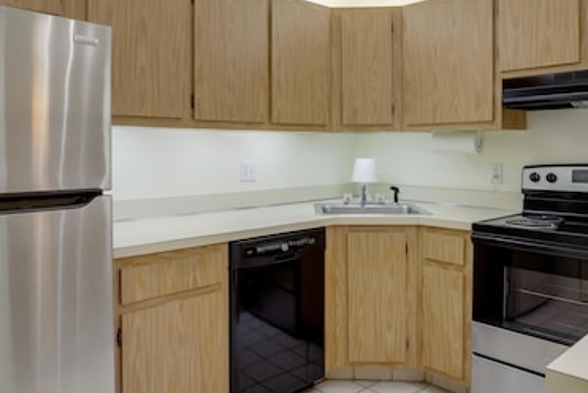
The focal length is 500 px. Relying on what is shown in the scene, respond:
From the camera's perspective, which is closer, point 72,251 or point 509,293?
point 72,251

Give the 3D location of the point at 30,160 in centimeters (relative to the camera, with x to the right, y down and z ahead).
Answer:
(-77, -11, 144)

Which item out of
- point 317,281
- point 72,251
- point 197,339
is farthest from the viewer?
point 317,281

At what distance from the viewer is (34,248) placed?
146 centimetres

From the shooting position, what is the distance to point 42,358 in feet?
4.97

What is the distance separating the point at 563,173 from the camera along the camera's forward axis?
2602mm

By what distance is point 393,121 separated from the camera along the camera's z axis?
2.97 meters

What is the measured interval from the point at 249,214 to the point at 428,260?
99 cm

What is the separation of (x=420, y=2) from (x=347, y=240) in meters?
1.46

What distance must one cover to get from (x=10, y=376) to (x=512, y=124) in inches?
98.8

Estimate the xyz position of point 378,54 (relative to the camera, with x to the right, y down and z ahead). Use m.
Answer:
(0.51, -0.86, 2.94)

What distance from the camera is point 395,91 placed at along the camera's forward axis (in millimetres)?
2957

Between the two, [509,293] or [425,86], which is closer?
[509,293]

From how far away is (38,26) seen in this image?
1.43m

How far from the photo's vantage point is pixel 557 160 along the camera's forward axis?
2.68m

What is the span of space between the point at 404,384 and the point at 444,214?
0.97 m

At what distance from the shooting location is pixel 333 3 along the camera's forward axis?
3.41 meters

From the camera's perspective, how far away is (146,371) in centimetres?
203

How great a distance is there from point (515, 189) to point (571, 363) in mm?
2110

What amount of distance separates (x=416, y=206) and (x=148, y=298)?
5.82 feet

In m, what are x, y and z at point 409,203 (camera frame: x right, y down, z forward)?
(0.75, 0.04, 3.22)

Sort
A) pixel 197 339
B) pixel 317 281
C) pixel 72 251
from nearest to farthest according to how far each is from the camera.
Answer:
pixel 72 251, pixel 197 339, pixel 317 281
